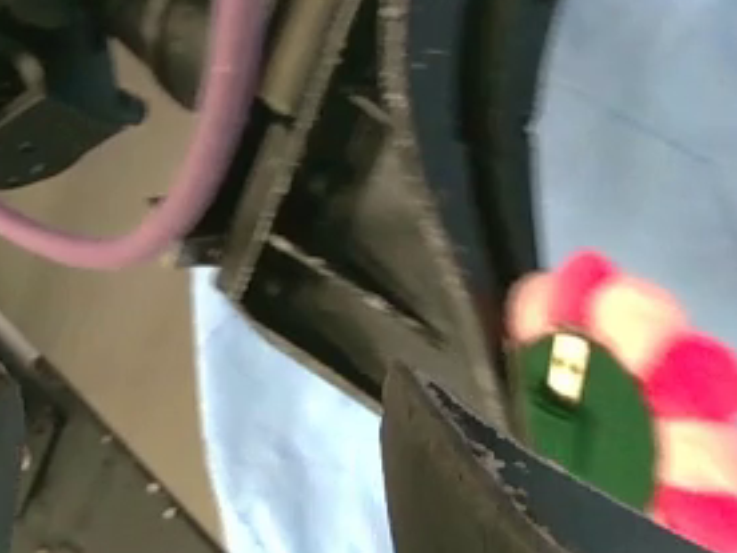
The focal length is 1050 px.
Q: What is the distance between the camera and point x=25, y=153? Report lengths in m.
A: 0.316
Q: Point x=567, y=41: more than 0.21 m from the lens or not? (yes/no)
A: yes
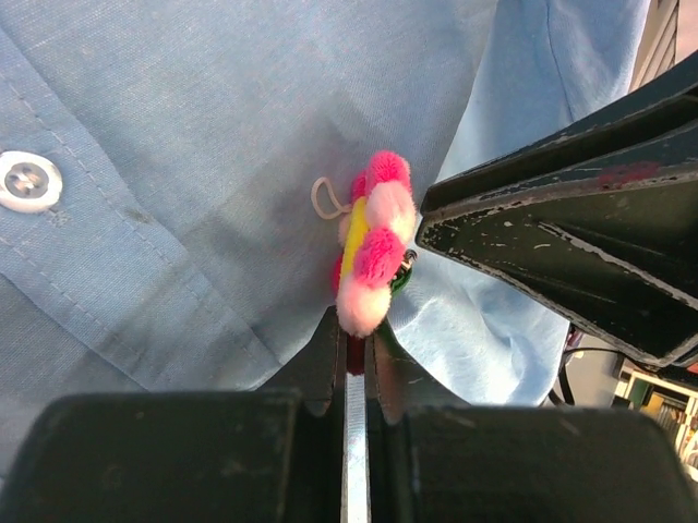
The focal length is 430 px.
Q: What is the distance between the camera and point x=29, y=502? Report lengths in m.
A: 0.029
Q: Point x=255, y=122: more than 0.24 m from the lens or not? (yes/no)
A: no
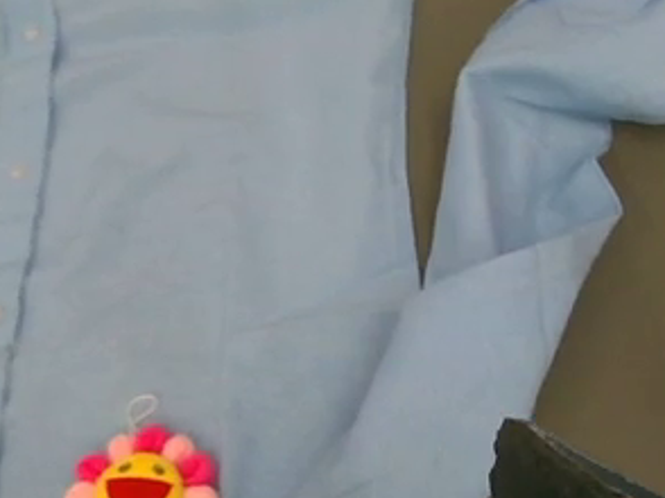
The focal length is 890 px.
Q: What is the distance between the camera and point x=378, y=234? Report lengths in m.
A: 0.444
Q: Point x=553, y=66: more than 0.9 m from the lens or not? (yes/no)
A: no
